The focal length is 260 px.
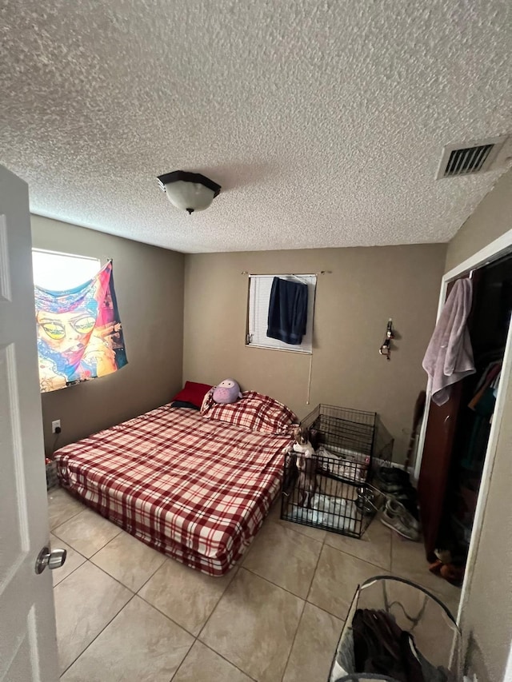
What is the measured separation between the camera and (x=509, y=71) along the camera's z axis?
0.68 meters

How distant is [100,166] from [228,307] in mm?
2242

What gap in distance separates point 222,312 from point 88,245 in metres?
1.62

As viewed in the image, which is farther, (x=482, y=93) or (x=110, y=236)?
(x=110, y=236)

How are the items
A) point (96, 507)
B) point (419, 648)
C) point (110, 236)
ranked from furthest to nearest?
1. point (110, 236)
2. point (96, 507)
3. point (419, 648)

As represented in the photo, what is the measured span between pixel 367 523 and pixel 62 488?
2623 millimetres

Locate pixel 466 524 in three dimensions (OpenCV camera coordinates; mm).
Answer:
(1358, 1186, 1674)

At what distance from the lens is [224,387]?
3.30 meters

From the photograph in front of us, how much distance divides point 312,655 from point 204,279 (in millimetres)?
3458

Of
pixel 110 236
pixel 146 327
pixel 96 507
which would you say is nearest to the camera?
pixel 96 507

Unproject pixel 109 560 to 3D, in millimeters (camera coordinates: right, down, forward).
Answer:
(-957, 1429, 1693)

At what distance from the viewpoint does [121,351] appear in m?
2.81

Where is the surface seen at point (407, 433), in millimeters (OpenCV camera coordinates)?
(1549, 948, 2654)

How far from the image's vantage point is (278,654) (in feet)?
4.11

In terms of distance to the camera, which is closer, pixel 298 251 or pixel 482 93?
pixel 482 93

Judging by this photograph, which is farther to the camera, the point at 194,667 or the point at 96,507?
the point at 96,507

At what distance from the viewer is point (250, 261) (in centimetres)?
326

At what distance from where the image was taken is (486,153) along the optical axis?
3.39 ft

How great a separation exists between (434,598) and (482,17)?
1896 millimetres

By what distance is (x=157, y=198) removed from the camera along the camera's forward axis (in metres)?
1.67

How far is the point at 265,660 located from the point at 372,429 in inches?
80.8

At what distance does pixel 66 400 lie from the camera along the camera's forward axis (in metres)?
2.49

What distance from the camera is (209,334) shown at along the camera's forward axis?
3.63 meters
